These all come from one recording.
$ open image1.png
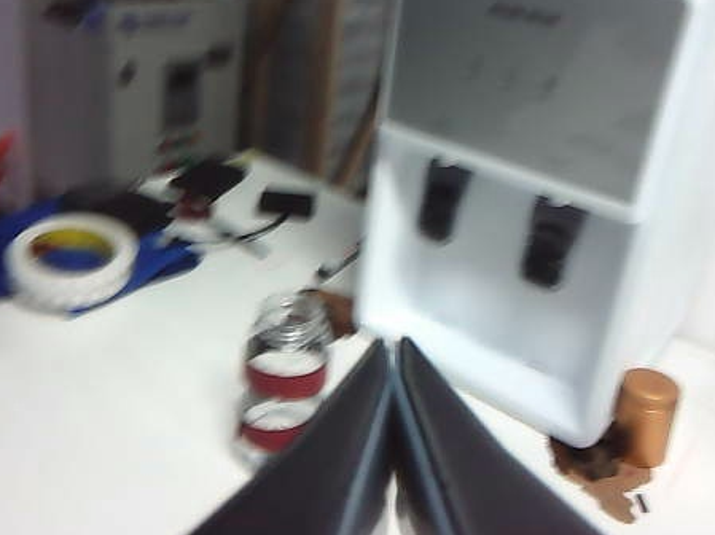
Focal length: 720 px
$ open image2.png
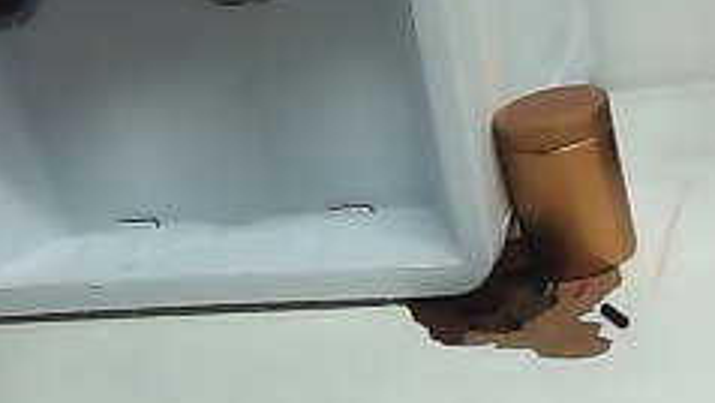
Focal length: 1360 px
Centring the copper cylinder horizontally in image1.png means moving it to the left.
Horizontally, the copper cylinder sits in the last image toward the right.
